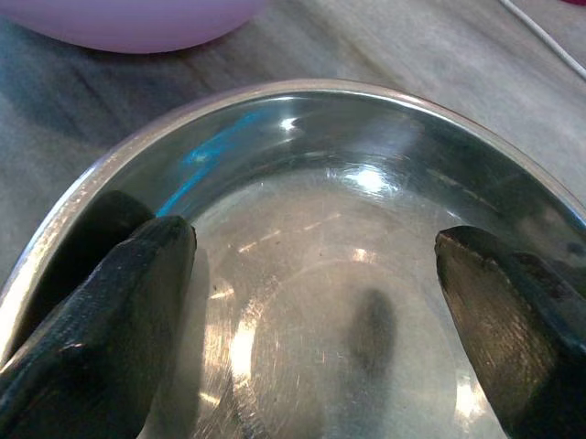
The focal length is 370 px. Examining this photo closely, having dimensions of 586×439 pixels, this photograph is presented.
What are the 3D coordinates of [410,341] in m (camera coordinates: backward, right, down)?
(-0.113, 0.036, 0.039)

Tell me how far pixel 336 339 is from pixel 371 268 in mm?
28

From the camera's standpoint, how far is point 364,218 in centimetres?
13.2

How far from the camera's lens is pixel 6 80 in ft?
0.394

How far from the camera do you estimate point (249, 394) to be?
0.097 m

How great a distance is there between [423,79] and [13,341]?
0.178 metres

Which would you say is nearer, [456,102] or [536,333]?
[536,333]

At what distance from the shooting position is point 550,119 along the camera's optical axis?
182mm

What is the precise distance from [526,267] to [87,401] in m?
0.079

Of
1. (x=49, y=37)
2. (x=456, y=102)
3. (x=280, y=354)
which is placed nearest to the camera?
(x=280, y=354)

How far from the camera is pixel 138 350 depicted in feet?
0.210

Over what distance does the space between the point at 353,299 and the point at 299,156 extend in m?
0.052

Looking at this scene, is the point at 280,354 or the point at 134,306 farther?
the point at 280,354

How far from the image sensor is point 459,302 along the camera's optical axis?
3.52 inches

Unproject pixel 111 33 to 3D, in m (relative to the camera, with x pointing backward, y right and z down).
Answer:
(-0.133, -0.066, -0.065)

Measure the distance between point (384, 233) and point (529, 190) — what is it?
0.049m

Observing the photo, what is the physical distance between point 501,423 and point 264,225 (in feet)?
0.267

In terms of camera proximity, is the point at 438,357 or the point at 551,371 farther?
the point at 438,357

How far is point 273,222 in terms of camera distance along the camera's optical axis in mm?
125

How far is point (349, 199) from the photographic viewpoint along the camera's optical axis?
0.133m

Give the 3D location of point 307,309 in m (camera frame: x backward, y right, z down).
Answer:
(-0.112, 0.004, 0.029)

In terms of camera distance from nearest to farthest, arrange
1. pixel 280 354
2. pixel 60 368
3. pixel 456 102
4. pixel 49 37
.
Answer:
pixel 60 368
pixel 280 354
pixel 49 37
pixel 456 102

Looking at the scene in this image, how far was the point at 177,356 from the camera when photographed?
0.095 meters
